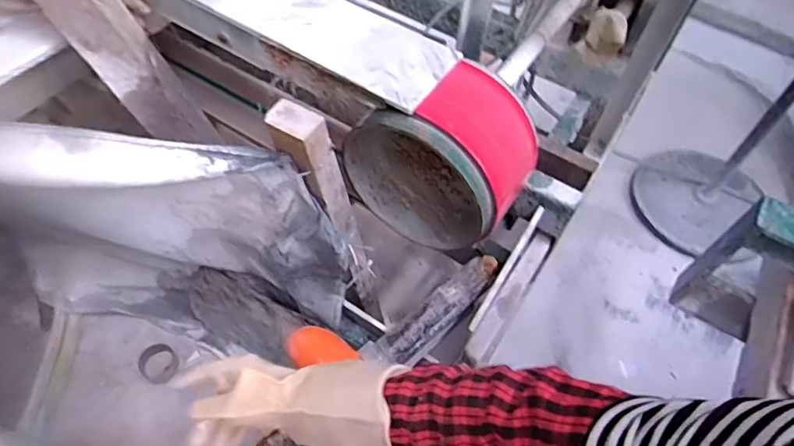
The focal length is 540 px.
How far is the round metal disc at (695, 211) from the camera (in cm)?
163.2
